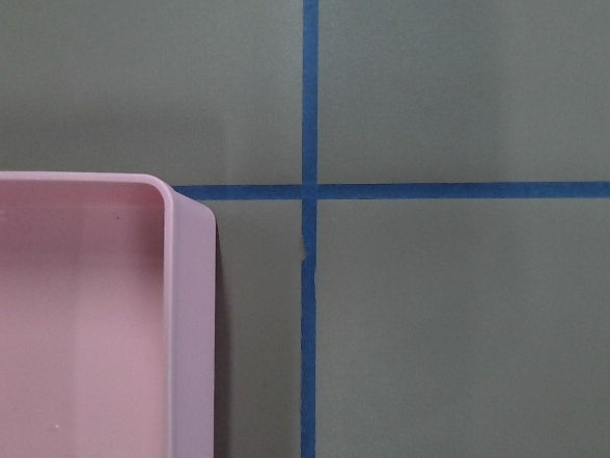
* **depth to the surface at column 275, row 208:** 32.3 centimeters
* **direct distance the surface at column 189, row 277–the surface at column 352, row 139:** 14.1 centimeters
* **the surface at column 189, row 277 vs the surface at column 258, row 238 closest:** the surface at column 189, row 277
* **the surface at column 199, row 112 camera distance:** 32.8 centimeters
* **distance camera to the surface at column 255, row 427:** 32.4 centimeters
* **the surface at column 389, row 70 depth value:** 31.6 centimeters
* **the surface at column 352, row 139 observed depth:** 31.8 centimeters
